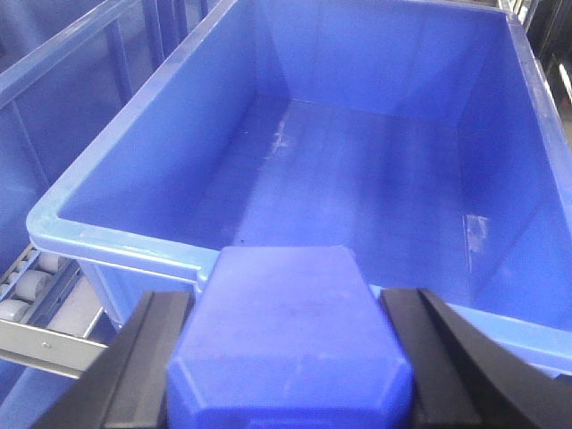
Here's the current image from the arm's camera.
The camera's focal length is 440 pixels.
large blue bin in view: Yep
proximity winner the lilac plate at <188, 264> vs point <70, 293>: Can't see any lilac plate
